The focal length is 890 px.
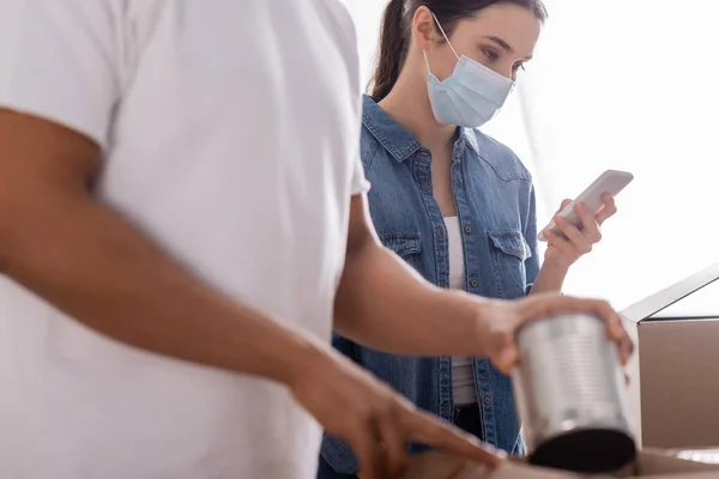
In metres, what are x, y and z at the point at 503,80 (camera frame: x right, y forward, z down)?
(0.28, 1.71, -0.30)

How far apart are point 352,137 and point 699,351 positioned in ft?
3.77

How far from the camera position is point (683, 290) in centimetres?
180

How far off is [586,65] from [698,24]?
0.33 m

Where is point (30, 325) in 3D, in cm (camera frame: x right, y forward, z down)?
(-25, 68, 7)

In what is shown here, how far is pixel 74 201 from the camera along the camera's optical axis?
1.98 ft

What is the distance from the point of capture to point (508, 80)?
1.71m

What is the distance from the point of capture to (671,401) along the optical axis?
5.64 feet

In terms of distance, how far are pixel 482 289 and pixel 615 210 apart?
0.30 m

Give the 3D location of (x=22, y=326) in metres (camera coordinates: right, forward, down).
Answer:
(-0.26, 0.69, 0.07)

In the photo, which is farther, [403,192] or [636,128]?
[636,128]

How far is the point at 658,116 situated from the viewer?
2.68 meters

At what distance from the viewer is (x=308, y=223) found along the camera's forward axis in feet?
2.52

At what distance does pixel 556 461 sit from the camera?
2.09ft

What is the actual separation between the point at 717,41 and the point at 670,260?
664mm

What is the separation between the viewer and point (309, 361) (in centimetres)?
62

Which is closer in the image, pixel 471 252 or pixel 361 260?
pixel 361 260

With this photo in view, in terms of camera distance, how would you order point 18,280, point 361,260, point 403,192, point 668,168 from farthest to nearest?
point 668,168 → point 403,192 → point 361,260 → point 18,280

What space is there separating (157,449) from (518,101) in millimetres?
2304

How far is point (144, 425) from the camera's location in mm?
681

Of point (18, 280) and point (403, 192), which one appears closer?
point (18, 280)

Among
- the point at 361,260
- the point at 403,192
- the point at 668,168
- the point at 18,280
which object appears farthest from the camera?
the point at 668,168

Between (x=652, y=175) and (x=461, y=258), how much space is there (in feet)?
4.47
